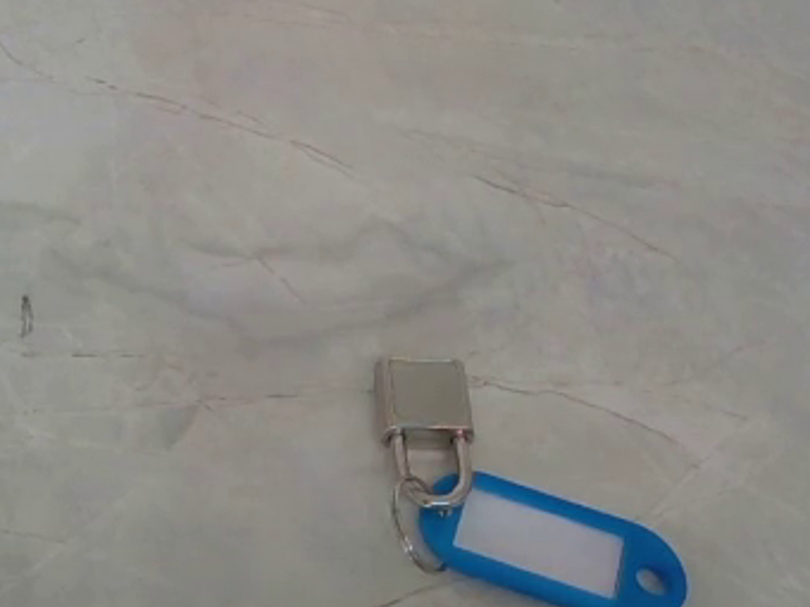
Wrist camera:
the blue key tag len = 46 mm
